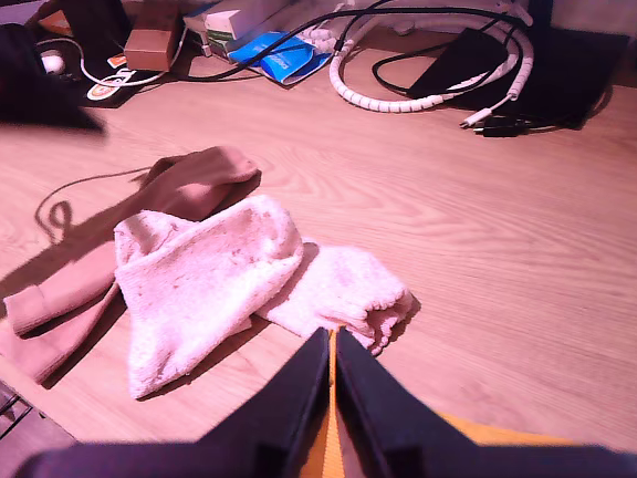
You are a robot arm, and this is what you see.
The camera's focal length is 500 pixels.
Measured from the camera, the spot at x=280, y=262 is 36.5 centimeters away.
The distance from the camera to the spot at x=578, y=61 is 51.8 centimeters.
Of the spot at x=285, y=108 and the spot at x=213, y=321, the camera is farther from the spot at x=285, y=108.
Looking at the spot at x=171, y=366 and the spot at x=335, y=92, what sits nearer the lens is the spot at x=171, y=366.
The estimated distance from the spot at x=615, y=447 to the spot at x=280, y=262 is 23.2 centimeters.
